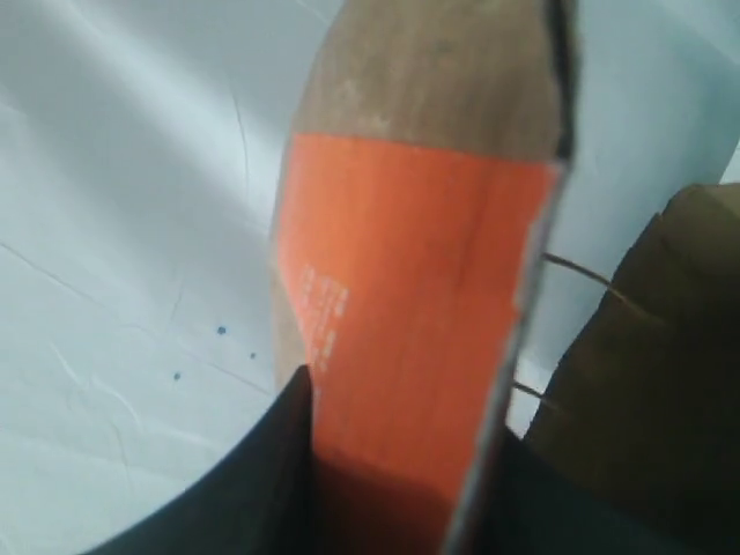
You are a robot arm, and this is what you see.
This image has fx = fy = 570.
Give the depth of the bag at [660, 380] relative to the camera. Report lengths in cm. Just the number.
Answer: 32.6
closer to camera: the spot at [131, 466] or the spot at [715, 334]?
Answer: spot at [715, 334]
